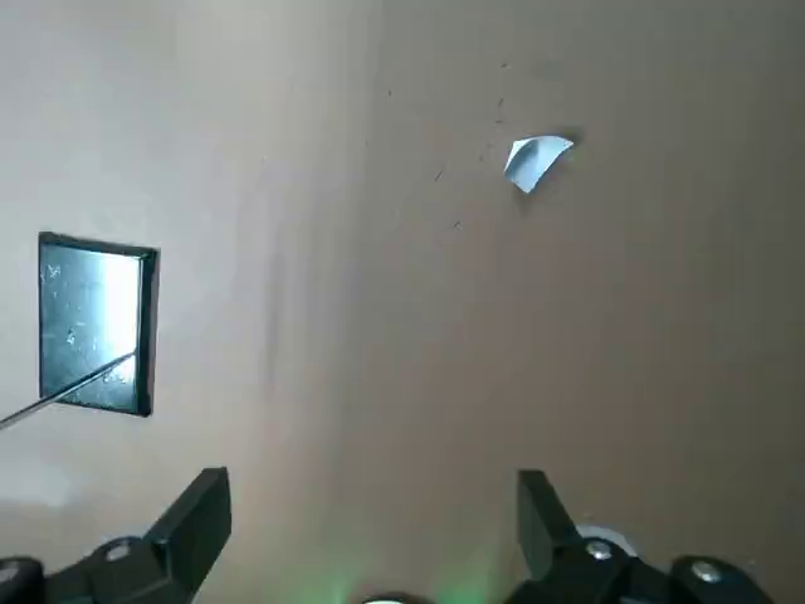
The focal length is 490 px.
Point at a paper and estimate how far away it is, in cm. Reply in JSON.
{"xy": [535, 154], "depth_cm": 52.3}
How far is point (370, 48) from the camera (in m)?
0.507
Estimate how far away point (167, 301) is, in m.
0.570
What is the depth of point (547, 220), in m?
0.541
